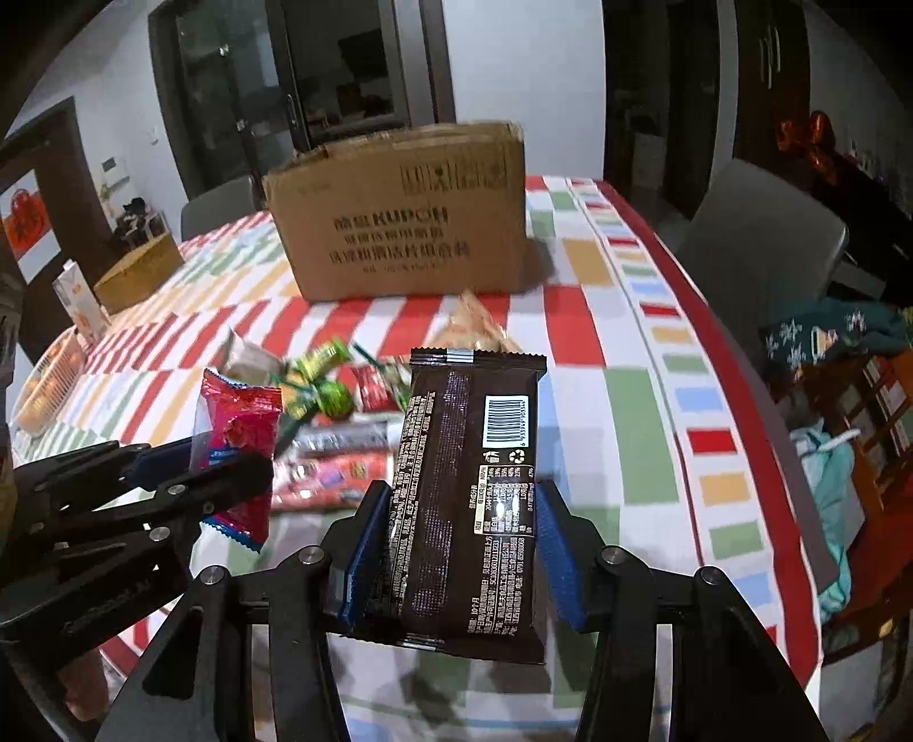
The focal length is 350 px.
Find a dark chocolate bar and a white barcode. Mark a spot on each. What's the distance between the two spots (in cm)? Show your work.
Dark chocolate bar: at (455, 588), depth ≈ 9.3 cm
White barcode: at (505, 428), depth ≈ 12.6 cm
Difference in the image plane ≈ 4.9 cm
Depth difference = 12.6 - 9.3 = 3.3 cm
Total distance = √(difference in the image plane² + depth difference²) = √(4.9² + 3.3²) = 5.9 cm
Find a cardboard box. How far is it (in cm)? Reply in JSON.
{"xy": [423, 209], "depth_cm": 25.4}
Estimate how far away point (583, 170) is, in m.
1.164
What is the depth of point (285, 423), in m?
0.231
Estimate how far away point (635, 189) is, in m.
2.647
